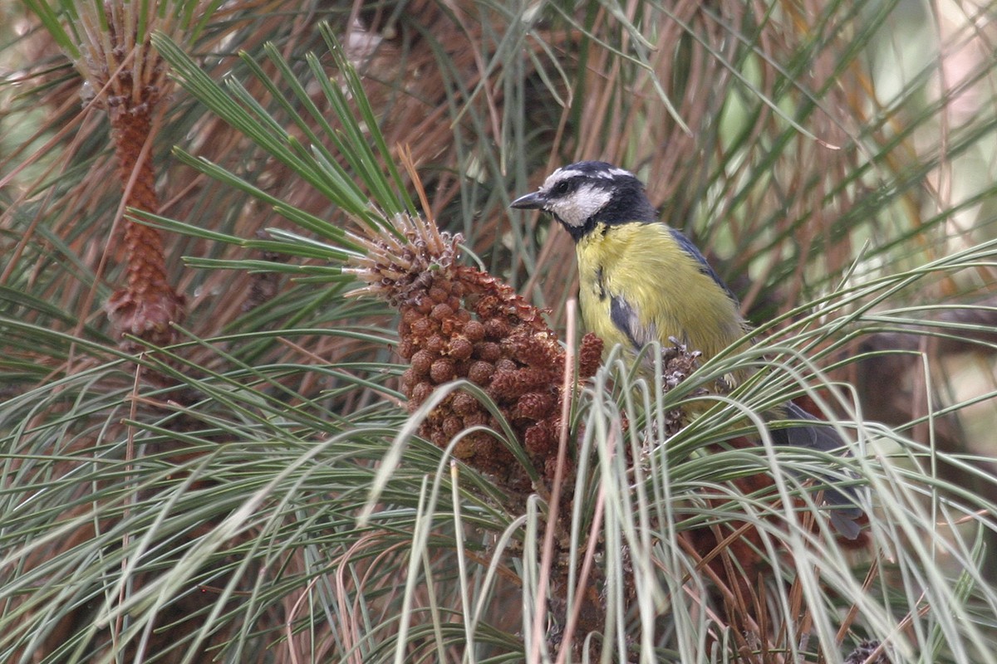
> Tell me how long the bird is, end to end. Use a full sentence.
The estimated length of the bird is 10.5 cm.
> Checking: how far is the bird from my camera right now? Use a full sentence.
The range from the camera to the bird is 37.2 cm.
